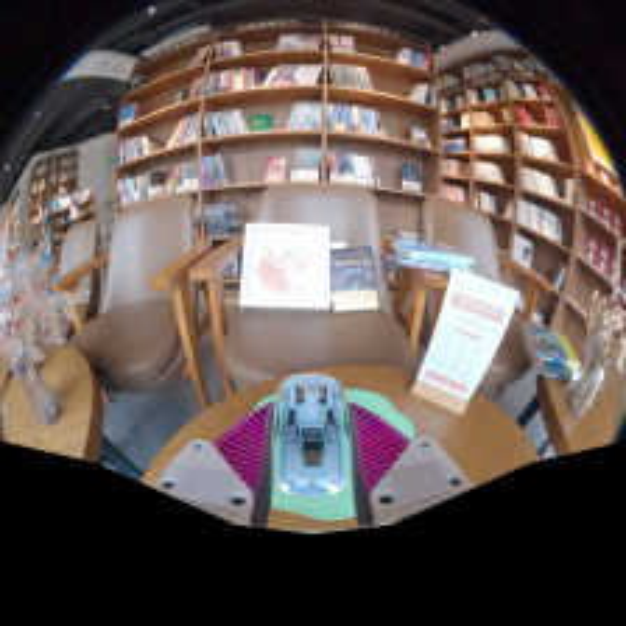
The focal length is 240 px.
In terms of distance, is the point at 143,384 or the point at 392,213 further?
the point at 392,213

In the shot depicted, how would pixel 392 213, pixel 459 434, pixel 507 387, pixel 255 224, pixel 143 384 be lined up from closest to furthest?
pixel 459 434, pixel 143 384, pixel 255 224, pixel 507 387, pixel 392 213

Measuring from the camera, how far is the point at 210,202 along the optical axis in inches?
65.87

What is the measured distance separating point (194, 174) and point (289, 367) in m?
1.659

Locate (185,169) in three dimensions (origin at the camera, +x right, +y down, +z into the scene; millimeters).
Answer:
(-945, -1061, 1398)

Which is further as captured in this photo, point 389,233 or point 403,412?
point 389,233

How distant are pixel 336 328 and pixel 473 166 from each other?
9.566ft

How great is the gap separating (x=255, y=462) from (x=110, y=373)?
684mm

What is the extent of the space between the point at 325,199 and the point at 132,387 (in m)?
0.908

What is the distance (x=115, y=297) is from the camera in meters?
0.803

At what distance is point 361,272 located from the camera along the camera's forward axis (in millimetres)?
817

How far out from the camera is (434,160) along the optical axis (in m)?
1.468

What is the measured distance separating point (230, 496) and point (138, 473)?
68.8 cm

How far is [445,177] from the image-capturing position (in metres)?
2.783

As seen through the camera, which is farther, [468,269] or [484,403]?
[468,269]

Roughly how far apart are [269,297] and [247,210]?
1.335 m

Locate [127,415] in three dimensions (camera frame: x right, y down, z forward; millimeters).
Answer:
(-877, 486, 812)

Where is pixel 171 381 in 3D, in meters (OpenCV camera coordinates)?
(-0.714, 0.351, 1.052)

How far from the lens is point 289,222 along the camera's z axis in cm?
85.2

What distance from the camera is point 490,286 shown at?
0.250m

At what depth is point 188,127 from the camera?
119.0 centimetres

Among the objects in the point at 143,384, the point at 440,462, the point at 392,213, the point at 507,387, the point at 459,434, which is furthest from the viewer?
the point at 392,213

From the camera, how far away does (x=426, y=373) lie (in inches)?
14.40
